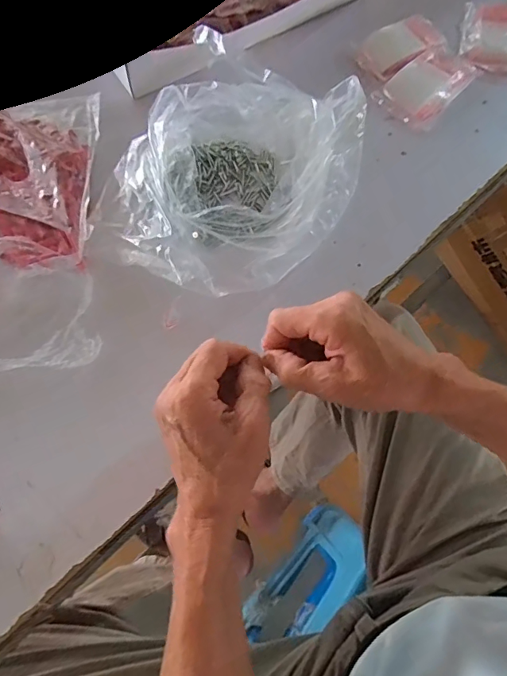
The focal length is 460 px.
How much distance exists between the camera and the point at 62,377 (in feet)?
1.333

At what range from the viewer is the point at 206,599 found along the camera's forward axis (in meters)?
0.287

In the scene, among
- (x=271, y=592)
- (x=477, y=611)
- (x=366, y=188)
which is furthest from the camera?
(x=271, y=592)

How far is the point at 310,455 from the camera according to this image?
727 millimetres

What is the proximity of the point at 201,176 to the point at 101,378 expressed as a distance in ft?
0.774

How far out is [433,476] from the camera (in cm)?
50.1

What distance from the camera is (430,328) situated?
1.288 metres

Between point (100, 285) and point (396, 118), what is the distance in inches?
14.86

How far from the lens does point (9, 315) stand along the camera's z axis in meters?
0.439

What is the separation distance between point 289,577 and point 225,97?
0.762 metres

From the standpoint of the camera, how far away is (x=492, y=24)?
56.1cm

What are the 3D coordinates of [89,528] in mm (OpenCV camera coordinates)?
(-131, 152, 370)

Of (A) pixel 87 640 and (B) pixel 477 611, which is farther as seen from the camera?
(A) pixel 87 640

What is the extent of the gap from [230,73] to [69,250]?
25.4cm

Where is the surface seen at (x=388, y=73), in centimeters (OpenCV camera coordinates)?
(16.1, -31.5, 55.2)

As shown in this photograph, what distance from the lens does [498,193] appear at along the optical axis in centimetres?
88.7

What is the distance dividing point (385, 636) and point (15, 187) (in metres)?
0.532

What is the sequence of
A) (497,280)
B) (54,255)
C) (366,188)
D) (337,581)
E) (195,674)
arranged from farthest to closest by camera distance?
(497,280)
(337,581)
(366,188)
(54,255)
(195,674)

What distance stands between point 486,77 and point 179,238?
41.8 centimetres

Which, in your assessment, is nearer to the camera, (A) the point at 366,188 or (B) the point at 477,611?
(B) the point at 477,611

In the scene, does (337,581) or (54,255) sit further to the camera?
(337,581)

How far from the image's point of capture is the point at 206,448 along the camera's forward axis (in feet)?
0.976

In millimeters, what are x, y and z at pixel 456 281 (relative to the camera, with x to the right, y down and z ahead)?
(507, -140, 1157)
